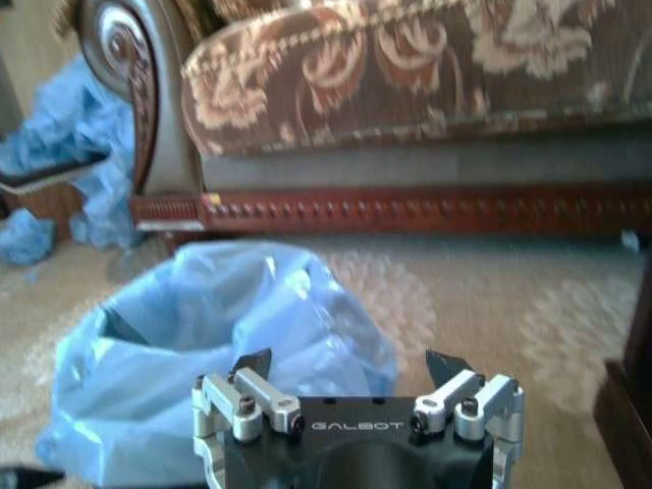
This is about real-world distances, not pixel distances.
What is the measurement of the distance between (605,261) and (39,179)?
5.787ft

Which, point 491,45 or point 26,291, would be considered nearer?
point 491,45

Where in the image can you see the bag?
(203, 337)

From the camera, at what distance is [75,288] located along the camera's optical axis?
968mm

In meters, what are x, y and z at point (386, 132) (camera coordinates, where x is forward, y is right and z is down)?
(0.681, 0.119, -0.182)

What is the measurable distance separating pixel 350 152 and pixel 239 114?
26.2 centimetres

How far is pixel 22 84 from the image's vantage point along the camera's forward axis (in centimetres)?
179.1

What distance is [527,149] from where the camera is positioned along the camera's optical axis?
0.698m

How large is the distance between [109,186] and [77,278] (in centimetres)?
25.7

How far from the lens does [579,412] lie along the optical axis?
0.481 meters

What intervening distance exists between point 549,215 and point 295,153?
584 mm

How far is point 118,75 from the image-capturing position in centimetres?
86.7

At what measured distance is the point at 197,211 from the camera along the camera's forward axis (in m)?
0.941

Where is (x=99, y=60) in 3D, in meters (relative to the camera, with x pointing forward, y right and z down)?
(0.867, -0.606, -0.376)

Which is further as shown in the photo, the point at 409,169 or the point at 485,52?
the point at 409,169

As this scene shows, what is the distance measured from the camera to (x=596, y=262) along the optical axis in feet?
2.430

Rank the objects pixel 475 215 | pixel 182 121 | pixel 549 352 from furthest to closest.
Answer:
pixel 182 121 → pixel 475 215 → pixel 549 352

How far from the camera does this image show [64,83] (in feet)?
4.029
